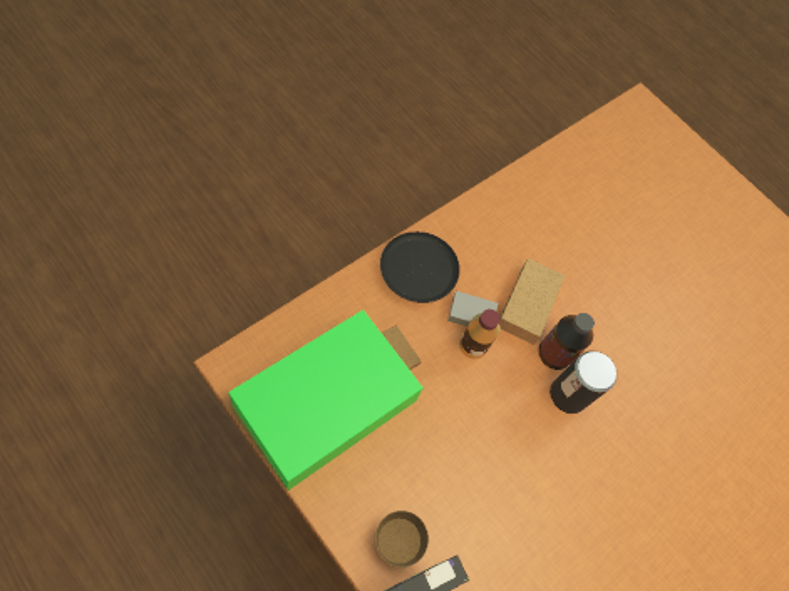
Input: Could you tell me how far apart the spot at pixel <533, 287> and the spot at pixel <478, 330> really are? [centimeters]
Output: 16.8 cm
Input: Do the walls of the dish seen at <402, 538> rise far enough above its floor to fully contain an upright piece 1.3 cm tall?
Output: yes
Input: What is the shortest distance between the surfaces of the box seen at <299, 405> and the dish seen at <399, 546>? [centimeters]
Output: 11.4 cm
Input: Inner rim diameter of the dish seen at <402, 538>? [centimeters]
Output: 7.4 cm
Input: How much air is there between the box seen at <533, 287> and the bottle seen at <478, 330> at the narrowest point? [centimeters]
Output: 3.0 cm
